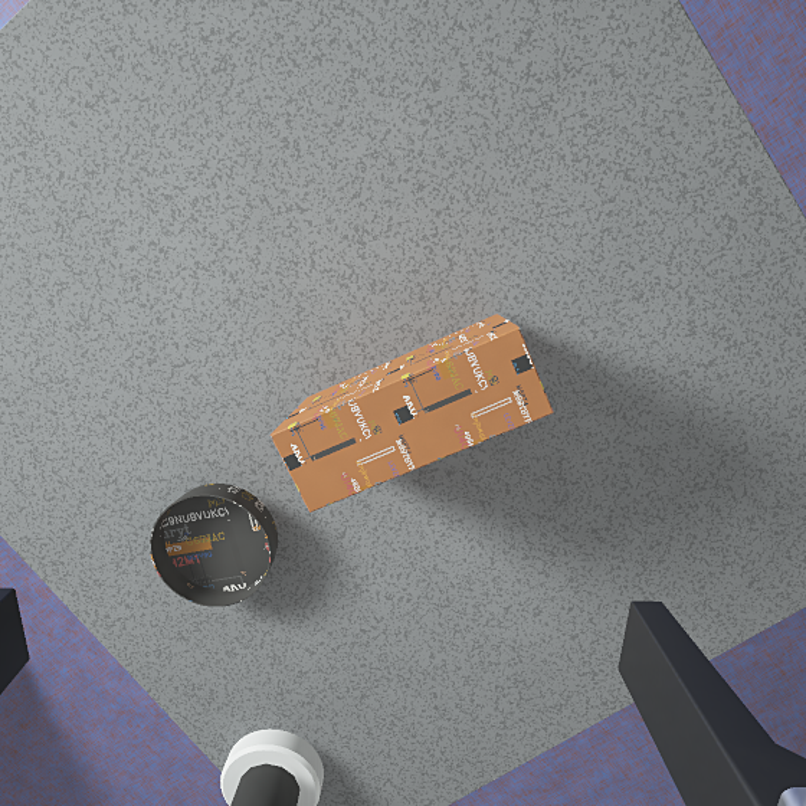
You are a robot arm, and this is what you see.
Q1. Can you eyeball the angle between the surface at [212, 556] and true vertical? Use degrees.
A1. 90 deg

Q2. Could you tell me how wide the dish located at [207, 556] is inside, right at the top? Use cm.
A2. 9 centimetres

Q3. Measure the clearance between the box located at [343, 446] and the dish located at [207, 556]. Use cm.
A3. 7 centimetres

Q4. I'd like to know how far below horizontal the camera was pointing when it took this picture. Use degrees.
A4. 77 deg

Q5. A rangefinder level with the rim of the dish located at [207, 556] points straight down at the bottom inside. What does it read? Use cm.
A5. 2 centimetres

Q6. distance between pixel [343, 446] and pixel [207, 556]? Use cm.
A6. 21 centimetres

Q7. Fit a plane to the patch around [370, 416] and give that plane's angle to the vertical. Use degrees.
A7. 90 deg

